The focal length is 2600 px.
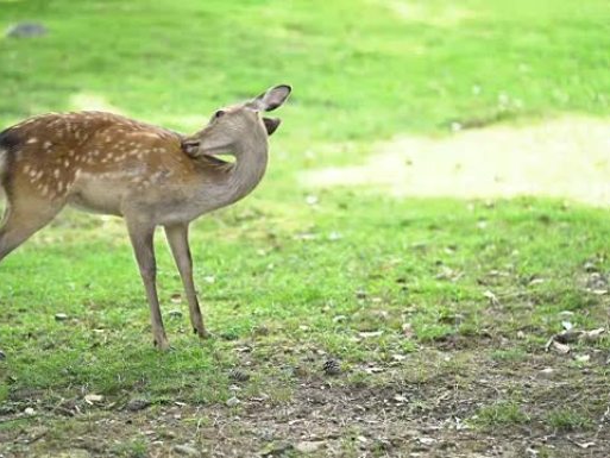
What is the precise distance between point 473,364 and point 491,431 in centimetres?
192

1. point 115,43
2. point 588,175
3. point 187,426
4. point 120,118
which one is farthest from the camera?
point 115,43

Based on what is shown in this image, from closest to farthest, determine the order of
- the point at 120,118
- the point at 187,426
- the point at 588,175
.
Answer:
the point at 187,426, the point at 120,118, the point at 588,175

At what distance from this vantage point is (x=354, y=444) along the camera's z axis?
12.6 metres

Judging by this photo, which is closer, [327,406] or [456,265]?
[327,406]

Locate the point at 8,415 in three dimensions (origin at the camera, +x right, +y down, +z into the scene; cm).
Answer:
(-152, 96, 1329)

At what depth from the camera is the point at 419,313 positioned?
16.9 metres

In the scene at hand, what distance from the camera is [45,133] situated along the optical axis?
15.2 metres

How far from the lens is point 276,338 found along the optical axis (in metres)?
15.8

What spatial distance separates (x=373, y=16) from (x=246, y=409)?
2657 centimetres

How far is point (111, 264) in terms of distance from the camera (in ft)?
64.3

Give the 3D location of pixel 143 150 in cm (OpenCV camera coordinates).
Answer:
(-95, -46, 1523)

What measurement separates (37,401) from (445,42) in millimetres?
23381

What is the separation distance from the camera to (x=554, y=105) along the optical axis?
30.2 metres

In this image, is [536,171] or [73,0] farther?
[73,0]

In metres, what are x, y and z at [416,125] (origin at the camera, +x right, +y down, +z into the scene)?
(1.24, -1.15, 28.86)

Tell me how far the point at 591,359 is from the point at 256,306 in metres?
3.18

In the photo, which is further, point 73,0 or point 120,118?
point 73,0

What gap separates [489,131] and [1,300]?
454 inches

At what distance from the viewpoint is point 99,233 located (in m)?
21.4

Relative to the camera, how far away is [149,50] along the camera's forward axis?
1366 inches

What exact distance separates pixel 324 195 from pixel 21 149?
911cm

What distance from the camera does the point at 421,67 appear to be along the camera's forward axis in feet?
112
